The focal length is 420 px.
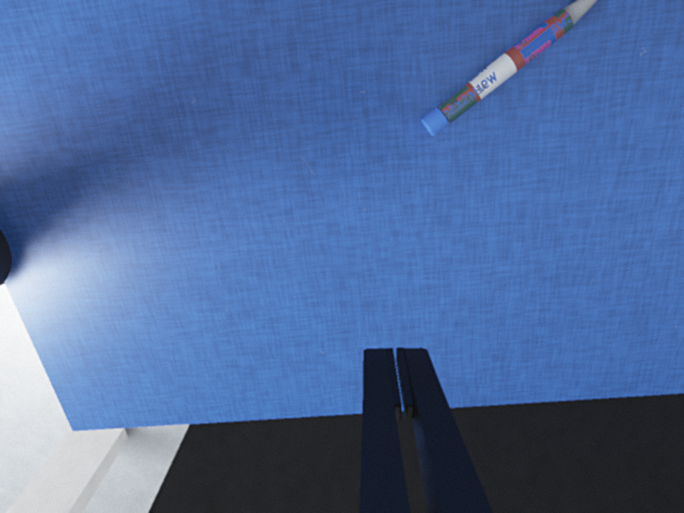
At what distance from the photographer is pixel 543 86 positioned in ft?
0.948

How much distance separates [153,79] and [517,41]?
0.250 m

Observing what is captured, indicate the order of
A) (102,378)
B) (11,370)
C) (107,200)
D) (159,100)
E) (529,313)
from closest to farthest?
1. (159,100)
2. (107,200)
3. (529,313)
4. (102,378)
5. (11,370)

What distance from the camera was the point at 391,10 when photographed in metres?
0.273

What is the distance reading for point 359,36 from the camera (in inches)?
11.01

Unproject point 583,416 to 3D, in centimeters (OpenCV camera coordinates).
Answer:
(36.9, 24.5, 64.1)

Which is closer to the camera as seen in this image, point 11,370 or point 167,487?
point 167,487

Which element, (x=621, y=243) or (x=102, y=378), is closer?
(x=621, y=243)

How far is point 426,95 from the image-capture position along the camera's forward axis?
0.293 metres

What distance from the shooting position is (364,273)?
34.7 cm

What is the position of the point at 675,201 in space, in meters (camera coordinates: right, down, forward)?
(0.254, -0.042, 0.318)

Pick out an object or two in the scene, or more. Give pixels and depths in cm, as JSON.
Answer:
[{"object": "marker", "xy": [506, 65], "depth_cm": 27.1}]

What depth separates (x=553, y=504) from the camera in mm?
518

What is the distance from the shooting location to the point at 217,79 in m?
0.292

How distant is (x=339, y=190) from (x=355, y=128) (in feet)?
0.155

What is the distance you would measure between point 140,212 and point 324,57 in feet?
0.604

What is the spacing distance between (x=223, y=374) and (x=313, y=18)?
305mm

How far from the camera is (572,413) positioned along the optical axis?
648 mm
